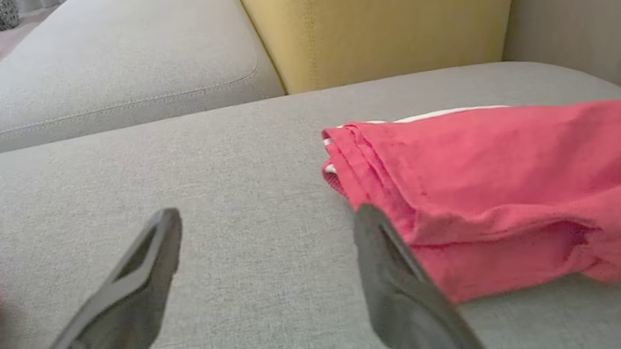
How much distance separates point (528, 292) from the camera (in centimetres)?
23.4

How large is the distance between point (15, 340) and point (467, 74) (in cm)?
47.5

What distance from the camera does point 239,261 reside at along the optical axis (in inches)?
10.22

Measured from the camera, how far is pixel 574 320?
0.721 feet

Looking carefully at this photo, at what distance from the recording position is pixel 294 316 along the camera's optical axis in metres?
0.229

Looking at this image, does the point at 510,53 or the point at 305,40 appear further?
the point at 510,53

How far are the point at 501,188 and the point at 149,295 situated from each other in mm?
197

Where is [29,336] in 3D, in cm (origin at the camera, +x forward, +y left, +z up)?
(22.5, 16.0, -9.2)

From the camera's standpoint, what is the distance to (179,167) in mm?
351

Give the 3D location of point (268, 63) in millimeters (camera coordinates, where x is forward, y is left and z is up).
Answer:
(715, 70, 183)

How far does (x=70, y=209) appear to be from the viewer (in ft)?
1.042

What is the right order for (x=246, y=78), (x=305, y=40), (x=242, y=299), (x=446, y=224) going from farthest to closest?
(x=246, y=78)
(x=305, y=40)
(x=242, y=299)
(x=446, y=224)

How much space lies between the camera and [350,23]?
572 millimetres

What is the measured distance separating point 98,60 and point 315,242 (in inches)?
23.53

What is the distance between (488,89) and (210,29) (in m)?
0.529

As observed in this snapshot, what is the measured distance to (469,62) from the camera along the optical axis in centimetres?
64.8

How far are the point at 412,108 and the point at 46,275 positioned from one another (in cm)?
33.0

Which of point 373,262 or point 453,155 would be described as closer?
point 373,262

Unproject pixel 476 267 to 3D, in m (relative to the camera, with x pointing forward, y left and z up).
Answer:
(0.217, -0.080, -0.045)

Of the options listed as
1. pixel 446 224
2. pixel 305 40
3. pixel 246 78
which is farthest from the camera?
pixel 246 78

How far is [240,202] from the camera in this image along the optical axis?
1.005ft

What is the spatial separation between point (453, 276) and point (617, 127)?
0.403ft

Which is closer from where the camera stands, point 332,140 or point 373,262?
point 373,262
